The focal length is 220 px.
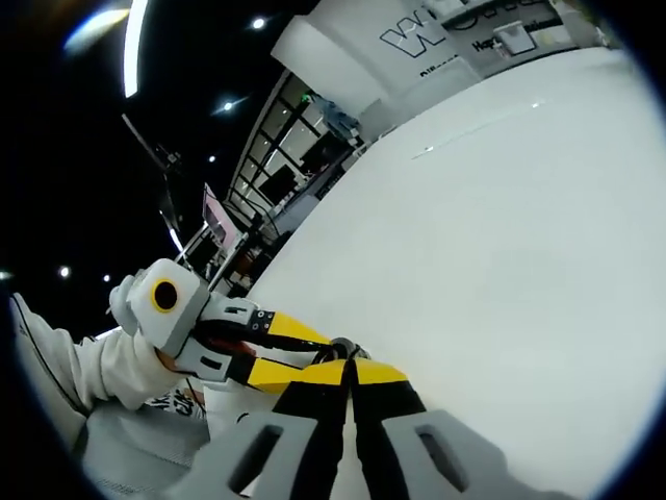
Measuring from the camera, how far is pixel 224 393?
25.3 centimetres

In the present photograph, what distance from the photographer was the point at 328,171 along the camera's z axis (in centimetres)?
218.0

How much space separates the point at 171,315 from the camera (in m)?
0.131

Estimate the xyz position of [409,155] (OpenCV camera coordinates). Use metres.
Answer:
(0.136, -0.205, 0.406)

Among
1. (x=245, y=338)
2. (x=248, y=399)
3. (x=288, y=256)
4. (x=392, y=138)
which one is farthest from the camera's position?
(x=392, y=138)

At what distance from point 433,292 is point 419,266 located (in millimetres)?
33

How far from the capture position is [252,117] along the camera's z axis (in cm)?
323.7

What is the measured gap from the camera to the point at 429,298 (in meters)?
0.138

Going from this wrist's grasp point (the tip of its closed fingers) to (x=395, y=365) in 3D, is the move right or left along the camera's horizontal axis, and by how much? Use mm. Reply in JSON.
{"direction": "right", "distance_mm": 28}

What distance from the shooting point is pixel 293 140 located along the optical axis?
12.031 feet

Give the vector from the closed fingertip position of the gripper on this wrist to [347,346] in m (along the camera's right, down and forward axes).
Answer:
(-0.002, -0.003, 0.009)

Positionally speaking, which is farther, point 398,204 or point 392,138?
point 392,138

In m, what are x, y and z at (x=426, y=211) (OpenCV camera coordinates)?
(0.086, -0.046, 0.215)

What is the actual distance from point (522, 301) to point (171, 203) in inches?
35.62

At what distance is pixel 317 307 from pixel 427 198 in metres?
0.175

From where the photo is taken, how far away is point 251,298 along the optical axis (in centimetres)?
51.4

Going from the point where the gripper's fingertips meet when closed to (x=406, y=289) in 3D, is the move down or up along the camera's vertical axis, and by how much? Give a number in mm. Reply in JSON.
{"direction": "up", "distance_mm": 36}

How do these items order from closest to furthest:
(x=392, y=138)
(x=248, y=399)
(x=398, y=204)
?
(x=248, y=399) → (x=398, y=204) → (x=392, y=138)

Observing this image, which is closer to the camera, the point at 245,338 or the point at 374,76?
the point at 245,338

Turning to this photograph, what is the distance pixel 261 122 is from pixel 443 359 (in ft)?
15.125

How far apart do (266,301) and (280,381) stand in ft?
0.999

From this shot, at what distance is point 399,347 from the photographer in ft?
0.418

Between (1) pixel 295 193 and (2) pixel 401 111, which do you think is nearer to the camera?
(2) pixel 401 111

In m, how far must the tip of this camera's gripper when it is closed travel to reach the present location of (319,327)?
0.088

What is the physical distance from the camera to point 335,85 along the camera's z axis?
75.99 inches

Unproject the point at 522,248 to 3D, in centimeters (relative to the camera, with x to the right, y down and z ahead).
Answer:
(11.0, -0.5, 10.2)

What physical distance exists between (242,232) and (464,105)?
2.597 feet
